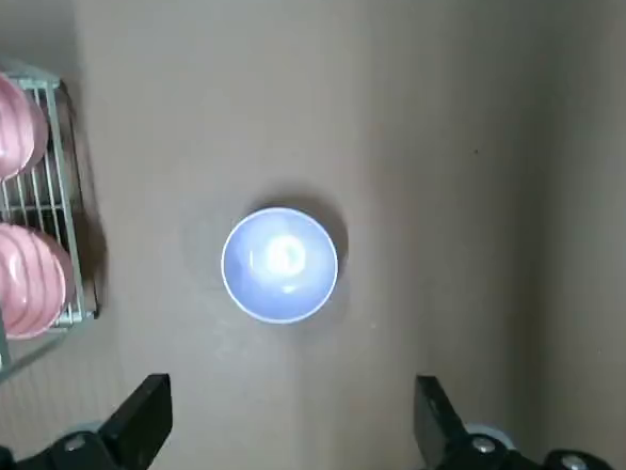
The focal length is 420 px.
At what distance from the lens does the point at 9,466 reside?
9.4cm

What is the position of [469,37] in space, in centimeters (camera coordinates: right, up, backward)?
(18.4, 23.1, -48.8)

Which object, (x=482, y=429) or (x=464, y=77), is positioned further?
(x=482, y=429)

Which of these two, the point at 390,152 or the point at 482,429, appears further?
the point at 482,429

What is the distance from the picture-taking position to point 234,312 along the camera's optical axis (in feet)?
1.789

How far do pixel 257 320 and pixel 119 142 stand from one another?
0.284m

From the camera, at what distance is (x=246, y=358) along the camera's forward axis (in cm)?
55.4

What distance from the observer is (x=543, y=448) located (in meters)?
0.556

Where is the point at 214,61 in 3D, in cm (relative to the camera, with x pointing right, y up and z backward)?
(-11.7, 20.7, -50.1)

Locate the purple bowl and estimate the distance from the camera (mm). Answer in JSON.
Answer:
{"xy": [279, 264], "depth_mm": 523}

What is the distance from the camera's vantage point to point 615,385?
0.540m

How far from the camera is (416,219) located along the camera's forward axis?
20.44 inches

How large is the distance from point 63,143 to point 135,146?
0.093 meters

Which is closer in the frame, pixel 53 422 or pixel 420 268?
pixel 420 268

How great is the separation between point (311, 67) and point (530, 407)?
52.8 cm

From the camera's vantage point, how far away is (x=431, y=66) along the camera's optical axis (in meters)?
0.494

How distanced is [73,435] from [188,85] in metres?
0.477

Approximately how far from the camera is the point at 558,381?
0.542m
